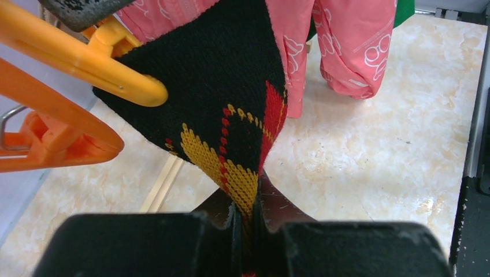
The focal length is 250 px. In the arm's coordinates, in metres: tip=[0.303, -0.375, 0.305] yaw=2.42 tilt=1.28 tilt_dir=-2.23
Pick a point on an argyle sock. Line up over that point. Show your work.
Argyle sock: at (213, 60)
Spot straight below the gripper: (249, 170)
Offset right in the image ≈ 0.005 m (as if seen from straight overhead; perspective puts the point's pixel left of the landing spot)
Offset up in the image ≈ 0.012 m
Image right, in the arm's axes = (cos(yaw), sin(yaw)) = (cos(2.42), sin(2.42)) = (-0.751, 0.661)
Image up, in the arm's axes = (-sin(yaw), cos(yaw)) = (-0.661, -0.751)
Move = offset right * image right + offset up * image up = 0.005 * (-0.751, 0.661) + 0.012 * (-0.661, -0.751) = (-0.012, -0.006) m
Target = tip + move = (0.303, -0.375) + (-0.012, -0.006) = (0.291, -0.381) m
Distance to move = sqrt((-0.012)^2 + (-0.006)^2) = 0.013 m
Lined up before moving (within 0.02 m)? 0.013 < 0.02, so yes
